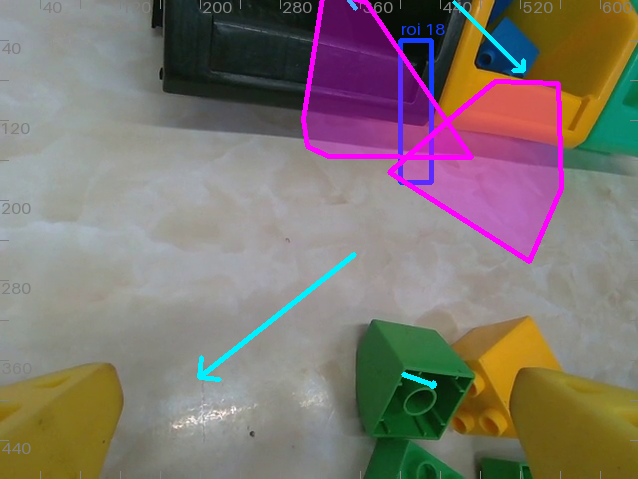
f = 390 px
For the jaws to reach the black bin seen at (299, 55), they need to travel 0.3 inches to the left, 2.8 inches up and 3.8 inches forward.
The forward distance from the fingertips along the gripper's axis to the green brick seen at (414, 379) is 1.4 inches.
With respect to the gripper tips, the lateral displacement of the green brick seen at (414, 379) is 1.4 inches to the right.
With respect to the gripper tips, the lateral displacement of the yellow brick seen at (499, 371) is 2.7 inches to the right.
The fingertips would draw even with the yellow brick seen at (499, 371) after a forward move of 1.6 inches.
